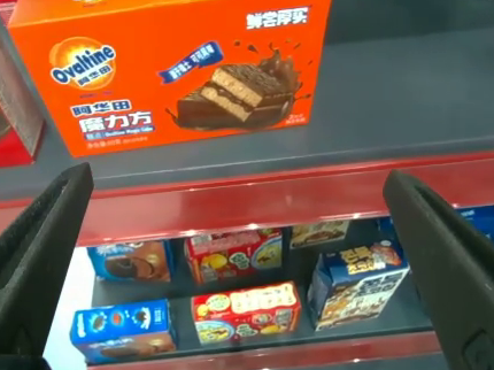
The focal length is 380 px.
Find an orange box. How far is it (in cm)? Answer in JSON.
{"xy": [166, 66], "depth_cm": 19.2}
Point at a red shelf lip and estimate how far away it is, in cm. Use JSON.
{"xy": [398, 346], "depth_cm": 49.9}
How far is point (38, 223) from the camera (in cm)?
9.8
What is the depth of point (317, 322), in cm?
48.2
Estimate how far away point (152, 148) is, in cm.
22.5
